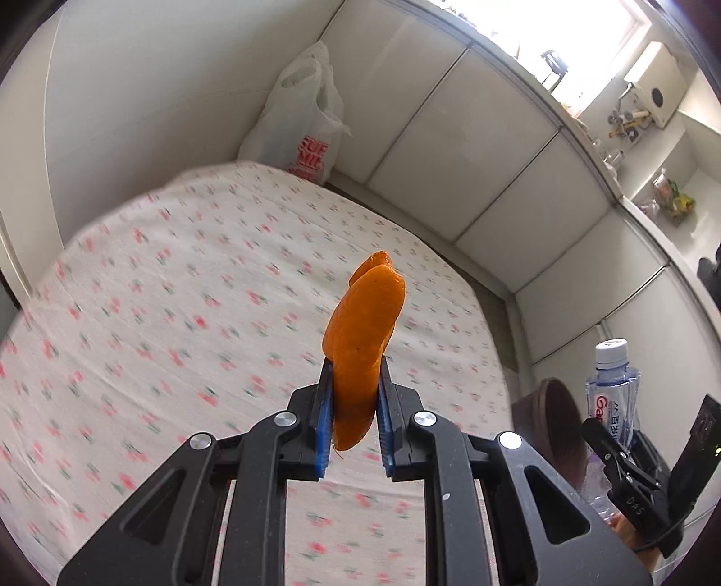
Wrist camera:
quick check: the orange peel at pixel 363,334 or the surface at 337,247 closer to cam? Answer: I'd say the orange peel at pixel 363,334.
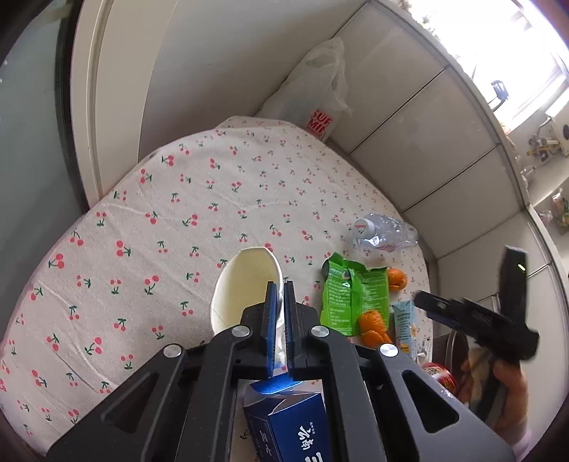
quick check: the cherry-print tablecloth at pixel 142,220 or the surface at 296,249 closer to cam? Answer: I'd say the cherry-print tablecloth at pixel 142,220.
